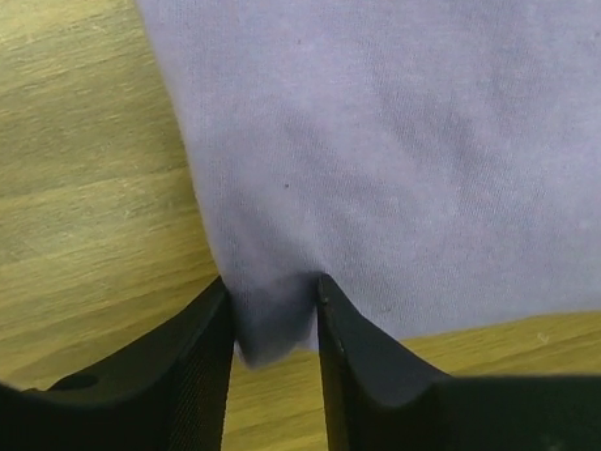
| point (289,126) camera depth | 13.0 cm |
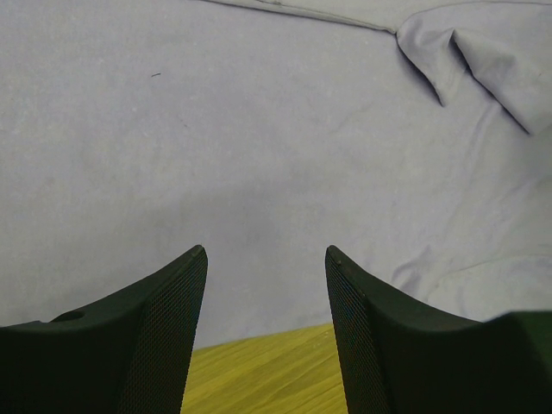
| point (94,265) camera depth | 21.7 cm |
